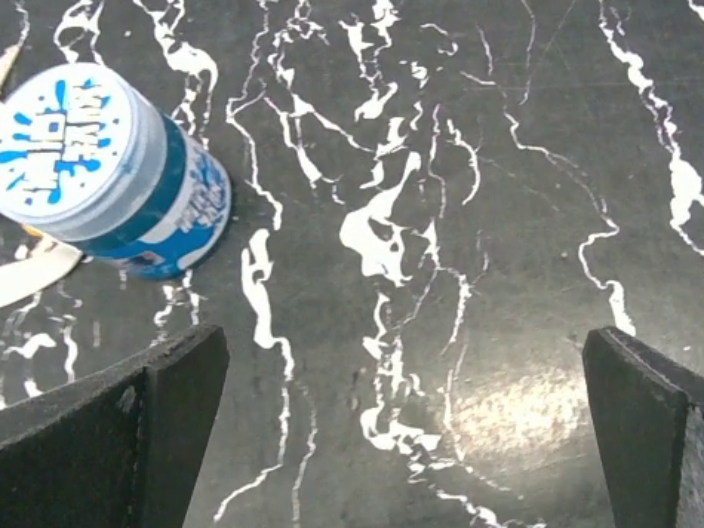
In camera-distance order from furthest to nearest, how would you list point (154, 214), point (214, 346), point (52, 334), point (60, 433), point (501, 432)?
point (52, 334)
point (154, 214)
point (501, 432)
point (214, 346)
point (60, 433)

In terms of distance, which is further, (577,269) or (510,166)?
(510,166)

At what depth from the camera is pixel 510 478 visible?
0.226m

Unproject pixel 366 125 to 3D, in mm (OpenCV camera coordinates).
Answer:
(7, -62, 289)

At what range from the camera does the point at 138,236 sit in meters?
0.257

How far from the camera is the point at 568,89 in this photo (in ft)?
0.865

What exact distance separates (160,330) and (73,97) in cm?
10.0

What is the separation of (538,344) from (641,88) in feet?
0.381

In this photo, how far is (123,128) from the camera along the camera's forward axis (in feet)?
0.773

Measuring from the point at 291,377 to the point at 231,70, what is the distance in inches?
6.08

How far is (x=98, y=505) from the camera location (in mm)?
97

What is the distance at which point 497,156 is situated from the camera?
0.265 m

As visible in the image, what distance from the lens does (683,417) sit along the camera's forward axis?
0.087 m

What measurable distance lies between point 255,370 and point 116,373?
15.4cm

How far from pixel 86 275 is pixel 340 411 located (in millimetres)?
139

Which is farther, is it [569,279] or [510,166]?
[510,166]

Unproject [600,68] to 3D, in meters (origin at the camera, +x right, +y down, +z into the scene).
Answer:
(0.106, -0.083, 0.262)

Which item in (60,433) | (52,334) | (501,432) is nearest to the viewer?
(60,433)

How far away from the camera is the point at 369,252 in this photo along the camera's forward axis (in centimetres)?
27.0

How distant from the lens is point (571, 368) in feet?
0.756

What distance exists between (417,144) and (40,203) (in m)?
0.145

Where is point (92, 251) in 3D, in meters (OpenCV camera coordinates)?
(-0.098, -0.005, 0.261)

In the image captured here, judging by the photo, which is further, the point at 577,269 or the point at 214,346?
the point at 577,269
